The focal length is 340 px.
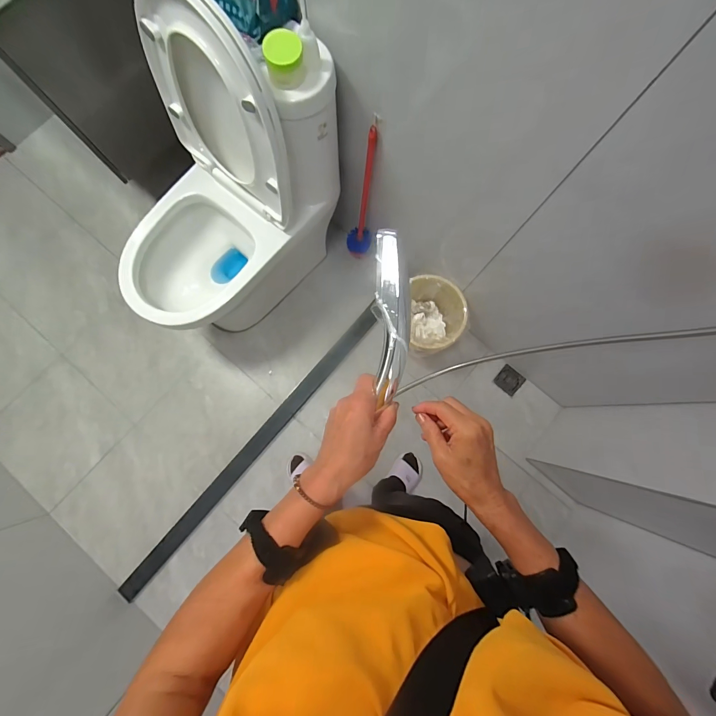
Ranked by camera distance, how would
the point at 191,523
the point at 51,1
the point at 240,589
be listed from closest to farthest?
the point at 240,589 → the point at 51,1 → the point at 191,523

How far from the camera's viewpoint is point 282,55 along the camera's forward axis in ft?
2.06

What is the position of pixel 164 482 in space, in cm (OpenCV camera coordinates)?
(-69.9, 44.9, 124.0)

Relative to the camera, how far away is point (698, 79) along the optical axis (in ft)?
1.78

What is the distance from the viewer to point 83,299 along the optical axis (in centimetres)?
139.3

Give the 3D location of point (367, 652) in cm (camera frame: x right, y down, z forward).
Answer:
(0.6, 17.9, 20.9)

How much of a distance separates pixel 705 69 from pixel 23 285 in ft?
6.70

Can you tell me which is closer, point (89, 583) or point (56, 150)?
point (89, 583)

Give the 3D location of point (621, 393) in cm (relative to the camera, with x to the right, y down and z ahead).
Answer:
(75.5, 10.2, 98.3)

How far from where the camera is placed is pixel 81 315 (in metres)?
1.35

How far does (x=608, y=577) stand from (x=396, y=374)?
105.6cm

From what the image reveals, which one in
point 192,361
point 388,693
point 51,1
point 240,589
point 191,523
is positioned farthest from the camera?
point 192,361

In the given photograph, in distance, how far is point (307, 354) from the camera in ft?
4.40

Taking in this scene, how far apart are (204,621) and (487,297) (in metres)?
1.06

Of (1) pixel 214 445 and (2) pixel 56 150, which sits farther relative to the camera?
(2) pixel 56 150

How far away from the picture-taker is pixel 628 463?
0.97 m

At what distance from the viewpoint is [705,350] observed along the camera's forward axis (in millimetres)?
752

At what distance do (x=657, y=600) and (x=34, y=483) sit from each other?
6.303ft

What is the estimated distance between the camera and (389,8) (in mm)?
673

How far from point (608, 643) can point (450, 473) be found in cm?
18.3

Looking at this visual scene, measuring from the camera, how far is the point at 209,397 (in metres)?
1.32

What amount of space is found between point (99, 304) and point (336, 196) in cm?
105.2

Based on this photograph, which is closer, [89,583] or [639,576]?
[639,576]
